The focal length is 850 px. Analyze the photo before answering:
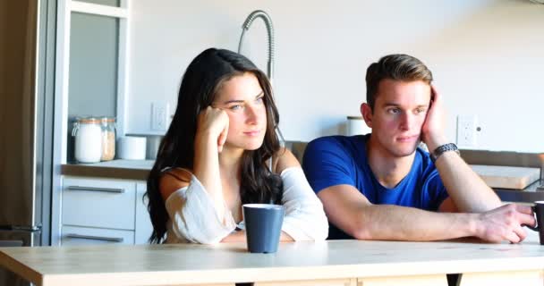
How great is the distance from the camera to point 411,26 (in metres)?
3.59

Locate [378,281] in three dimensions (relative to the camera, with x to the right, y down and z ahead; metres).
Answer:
(0.18, 0.24, 1.47)

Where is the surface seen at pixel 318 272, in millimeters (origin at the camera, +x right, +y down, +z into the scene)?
(76, 213, 1406)

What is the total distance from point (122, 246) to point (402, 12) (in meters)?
2.26

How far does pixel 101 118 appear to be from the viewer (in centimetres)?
374

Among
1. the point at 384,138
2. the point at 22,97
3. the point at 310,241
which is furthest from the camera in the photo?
the point at 22,97

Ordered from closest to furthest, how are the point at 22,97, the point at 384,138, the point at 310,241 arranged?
the point at 310,241, the point at 384,138, the point at 22,97

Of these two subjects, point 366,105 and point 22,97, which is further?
point 22,97

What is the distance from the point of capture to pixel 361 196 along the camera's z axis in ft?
6.50

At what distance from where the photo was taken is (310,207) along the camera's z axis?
1.85 meters

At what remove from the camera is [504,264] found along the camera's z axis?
1.57m

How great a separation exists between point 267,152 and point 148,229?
1.50 metres

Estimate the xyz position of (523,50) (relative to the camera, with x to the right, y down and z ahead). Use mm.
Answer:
(1003, -369, 3402)

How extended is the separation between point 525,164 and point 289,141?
100cm

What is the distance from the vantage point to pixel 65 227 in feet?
11.6

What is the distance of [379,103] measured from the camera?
2.13 metres

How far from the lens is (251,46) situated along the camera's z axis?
379 cm

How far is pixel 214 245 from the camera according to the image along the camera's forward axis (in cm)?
166

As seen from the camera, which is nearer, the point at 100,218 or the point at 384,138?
the point at 384,138

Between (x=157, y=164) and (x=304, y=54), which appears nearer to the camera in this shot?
(x=157, y=164)

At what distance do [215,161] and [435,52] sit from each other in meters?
1.98

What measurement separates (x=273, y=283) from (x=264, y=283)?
0.05 feet

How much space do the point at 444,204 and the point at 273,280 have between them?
0.86 m
